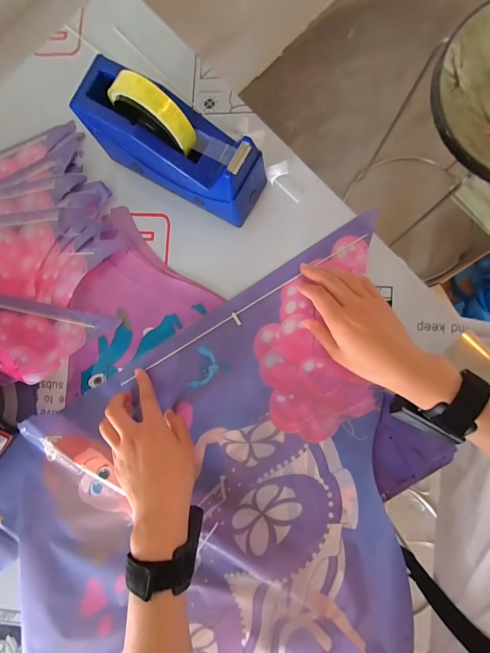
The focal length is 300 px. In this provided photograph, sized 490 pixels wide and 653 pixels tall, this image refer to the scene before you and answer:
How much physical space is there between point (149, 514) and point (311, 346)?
24.4 cm

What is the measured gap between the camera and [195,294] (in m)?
0.39

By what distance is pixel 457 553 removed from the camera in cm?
37.1

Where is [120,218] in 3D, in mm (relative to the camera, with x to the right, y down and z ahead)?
(-165, -143, 404)

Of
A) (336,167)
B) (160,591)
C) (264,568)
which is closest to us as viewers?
(160,591)

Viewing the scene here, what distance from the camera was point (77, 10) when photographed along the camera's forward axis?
433 mm

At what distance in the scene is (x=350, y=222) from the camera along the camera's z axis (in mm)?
378

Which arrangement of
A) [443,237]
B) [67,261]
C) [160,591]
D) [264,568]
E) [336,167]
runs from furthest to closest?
1. [336,167]
2. [443,237]
3. [67,261]
4. [264,568]
5. [160,591]

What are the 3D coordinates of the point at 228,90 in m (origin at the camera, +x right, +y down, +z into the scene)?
(-0.023, -0.314, 0.404)

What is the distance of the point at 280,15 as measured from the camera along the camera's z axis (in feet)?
2.92

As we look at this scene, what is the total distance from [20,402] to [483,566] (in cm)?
58.8

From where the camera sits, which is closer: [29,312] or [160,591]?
[160,591]

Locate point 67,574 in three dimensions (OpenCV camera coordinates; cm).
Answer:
(-21.9, 30.6, 37.5)

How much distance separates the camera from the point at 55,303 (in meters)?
0.40

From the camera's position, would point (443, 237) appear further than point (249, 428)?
Yes

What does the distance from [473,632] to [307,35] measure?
4.357 feet

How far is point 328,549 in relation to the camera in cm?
35.1

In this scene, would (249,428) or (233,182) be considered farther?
(249,428)

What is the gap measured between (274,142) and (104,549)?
555 millimetres

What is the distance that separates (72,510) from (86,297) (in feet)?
0.90

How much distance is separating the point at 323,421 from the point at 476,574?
0.771ft

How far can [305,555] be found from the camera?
353mm

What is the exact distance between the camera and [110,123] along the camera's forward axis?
312 mm
